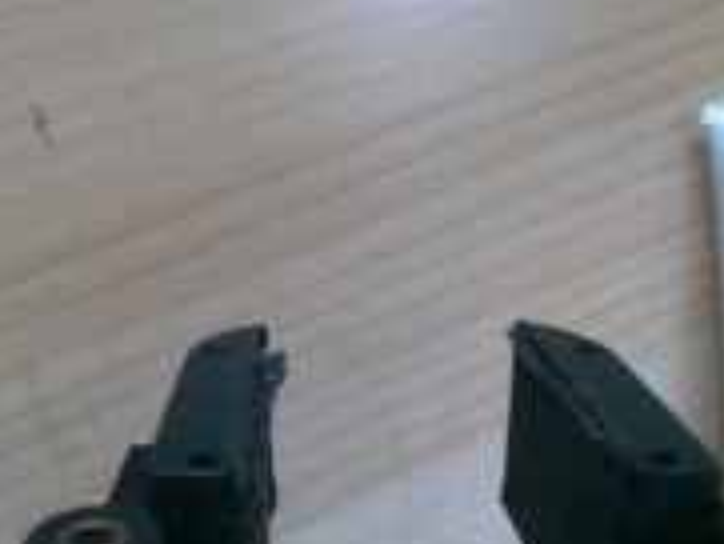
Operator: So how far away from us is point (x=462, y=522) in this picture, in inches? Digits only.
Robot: 6.0
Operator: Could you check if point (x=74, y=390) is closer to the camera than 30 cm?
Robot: Yes.
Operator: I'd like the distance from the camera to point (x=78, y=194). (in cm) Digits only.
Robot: 19.3
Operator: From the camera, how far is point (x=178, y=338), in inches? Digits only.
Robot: 6.8
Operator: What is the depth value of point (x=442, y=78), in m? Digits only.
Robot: 0.219
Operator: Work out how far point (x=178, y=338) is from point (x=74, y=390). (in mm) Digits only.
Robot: 23
